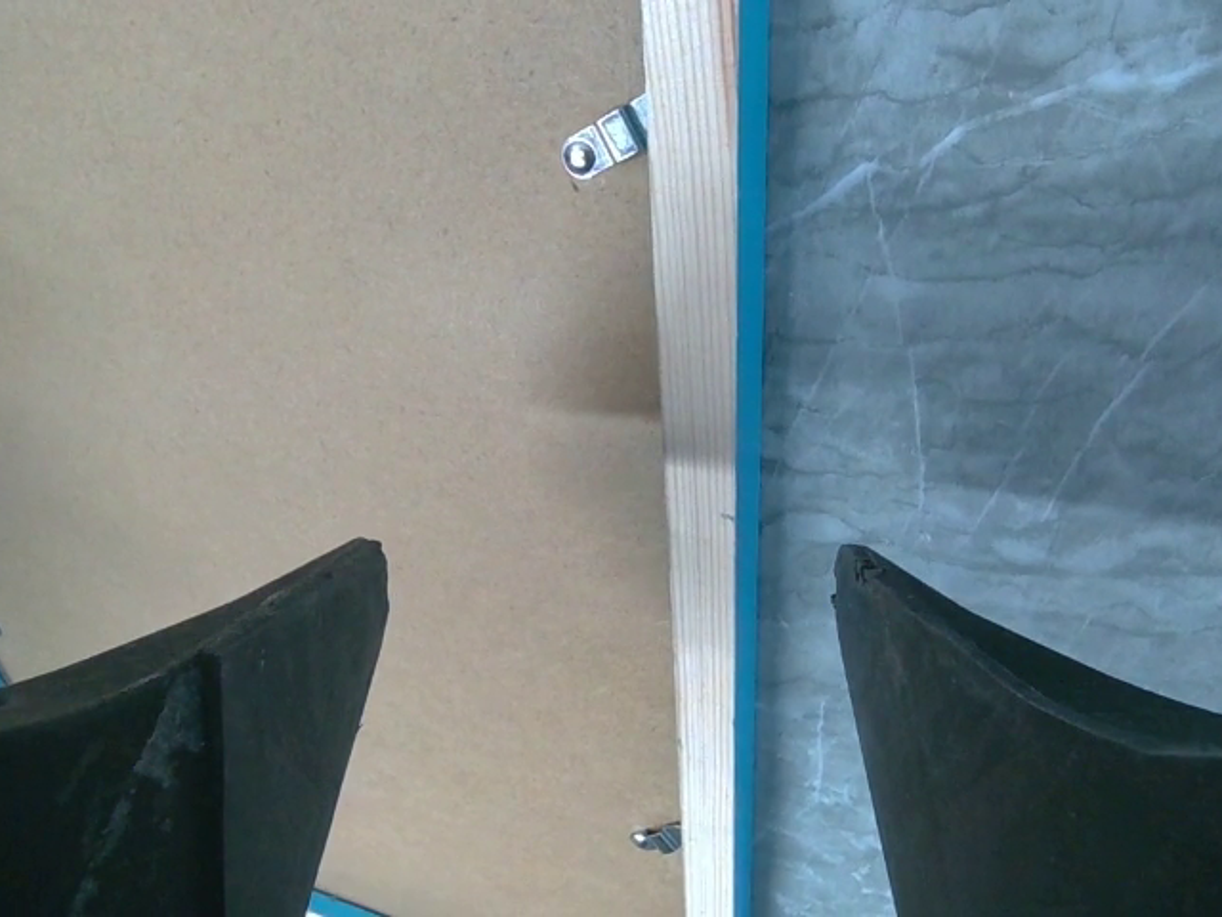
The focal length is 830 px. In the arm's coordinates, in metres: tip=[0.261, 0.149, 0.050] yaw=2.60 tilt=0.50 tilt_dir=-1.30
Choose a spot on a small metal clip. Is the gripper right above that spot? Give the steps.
Small metal clip: at (610, 142)
Where the gripper would land: (667, 474)
Gap right in the image ~ -0.014 m
Gap up in the image ~ 0.065 m
Image right, in the arm's axes = (cos(yaw), sin(yaw)) = (cos(2.60), sin(2.60)) = (-0.857, 0.516)
Image up, in the arm's axes = (-sin(yaw), cos(yaw)) = (-0.516, -0.857)
Move = gap right * image right + gap up * image up = -0.014 * (-0.857, 0.516) + 0.065 * (-0.516, -0.857) = (-0.022, -0.063) m
New position = tip + move = (0.261, 0.149) + (-0.022, -0.063) = (0.239, 0.086) m
Distance to move = sqrt((-0.022)**2 + (-0.063)**2) = 0.067 m
Lined up (within 0.02 m)? 0.067 >= 0.02, so no
